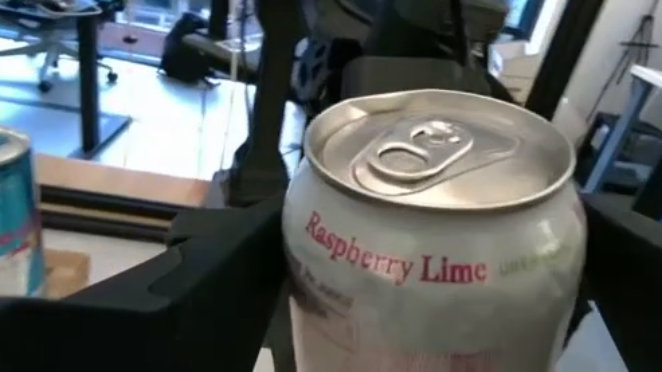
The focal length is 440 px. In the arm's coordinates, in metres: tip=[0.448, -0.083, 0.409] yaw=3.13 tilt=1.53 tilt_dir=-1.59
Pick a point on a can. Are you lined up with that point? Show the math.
Can: at (434, 239)
Spot straight below the gripper: (429, 210)
Offset right in the image ≈ -0.006 m
Offset up in the image ≈ -0.032 m
Image right, in the arm's axes = (cos(yaw), sin(yaw)) = (cos(3.13), sin(3.13)) = (-1.000, 0.012)
Image up, in the arm's axes = (-sin(yaw), cos(yaw)) = (-0.012, -1.000)
Move = offset right × image right + offset up × image up = -0.006 × (-1.000, 0.012) + (-0.032) × (-0.012, -1.000) = (0.006, 0.032) m
New position = tip + move = (0.448, -0.083) + (0.006, 0.032) = (0.454, -0.051) m
Distance to move = √(0.006² + 0.032²) = 0.033 m
Lined up (within 0.02 m)? 0.033 ≥ 0.02, so no
